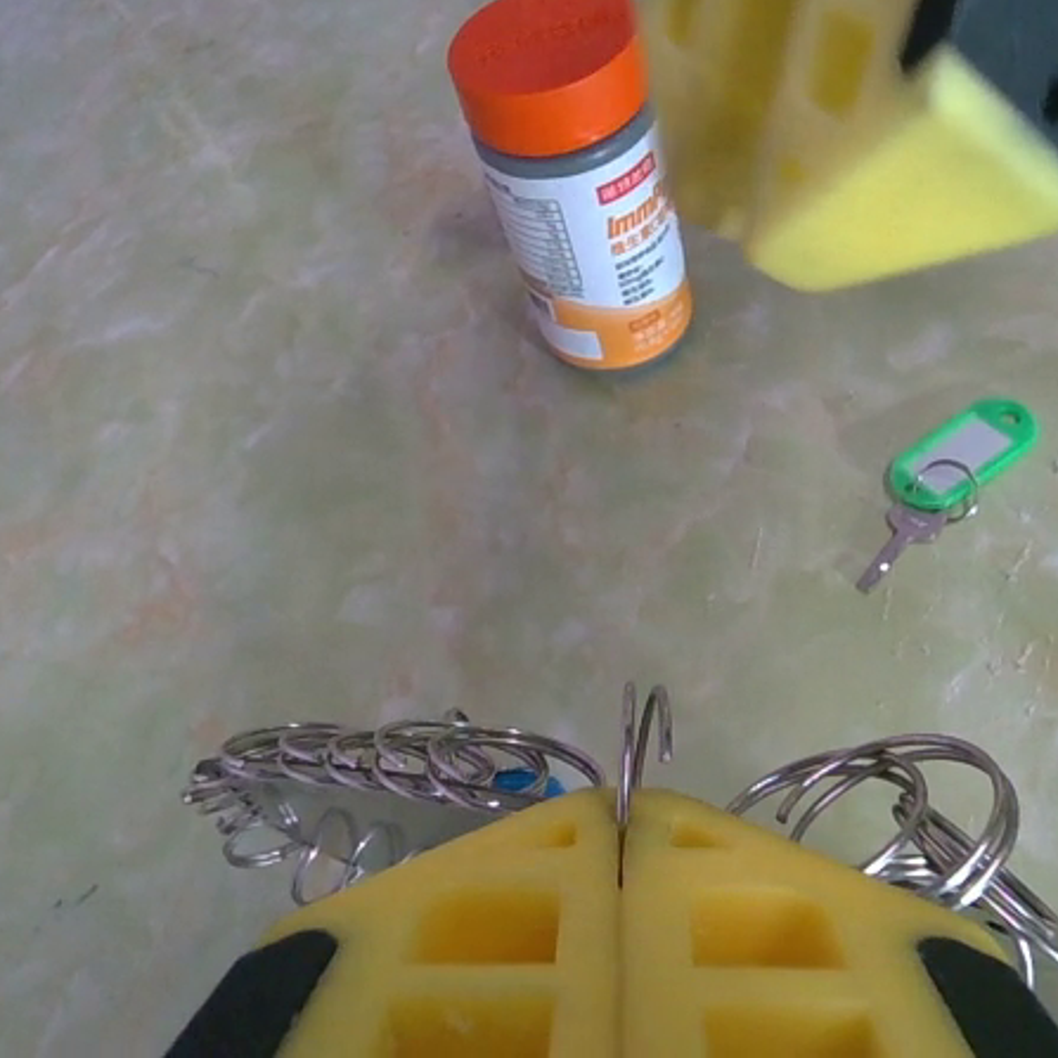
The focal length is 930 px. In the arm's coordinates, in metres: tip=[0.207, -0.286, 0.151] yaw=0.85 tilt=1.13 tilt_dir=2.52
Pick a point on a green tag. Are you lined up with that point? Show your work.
Green tag: pixel (957, 457)
Going straight down, the gripper lands at: (752, 971)
Gap right in the image ≈ 0.069 m
Gap up in the image ≈ 0.131 m
Image right, in the arm's axes = (cos(yaw), sin(yaw)) = (cos(0.85), sin(0.85)) = (0.660, 0.751)
Image up, in the arm's axes = (-sin(yaw), cos(yaw)) = (-0.751, 0.660)
Move = gap right × image right + gap up × image up = 0.069 × (0.660, 0.751) + 0.131 × (-0.751, 0.660) = (-0.053, 0.138) m
Target = tip + move = (0.207, -0.286) + (-0.053, 0.138) = (0.154, -0.148) m
Distance to move = √((-0.053)² + 0.138²) = 0.148 m
Lined up (within 0.02 m)? 0.148 ≥ 0.02, so no
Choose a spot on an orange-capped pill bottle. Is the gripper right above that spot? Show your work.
Orange-capped pill bottle: pixel (578, 183)
Going straight down, the gripper lands at: (752, 971)
Gap right in the image ≈ -0.025 m
Gap up in the image ≈ 0.177 m
Image right, in the arm's axes = (cos(yaw), sin(yaw)) = (cos(0.85), sin(0.85)) = (0.660, 0.751)
Image up, in the arm's axes = (-sin(yaw), cos(yaw)) = (-0.751, 0.660)
Move = gap right × image right + gap up × image up = -0.025 × (0.660, 0.751) + 0.177 × (-0.751, 0.660) = (-0.149, 0.098) m
Target = tip + move = (0.207, -0.286) + (-0.149, 0.098) = (0.058, -0.188) m
Distance to move = √((-0.149)² + 0.098²) = 0.178 m
Lined up (within 0.02 m)? 0.178 ≥ 0.02, so no
